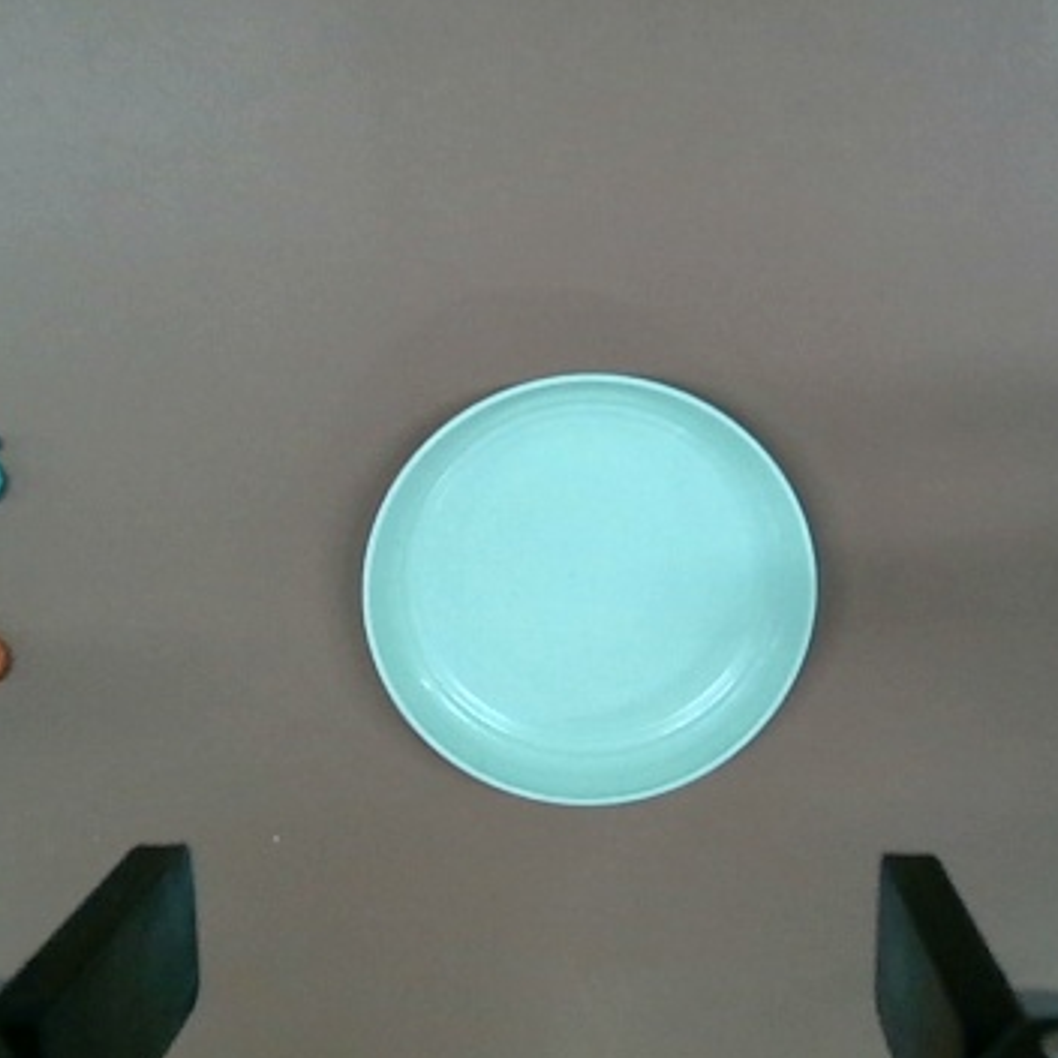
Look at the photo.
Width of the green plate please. 19.9 centimetres
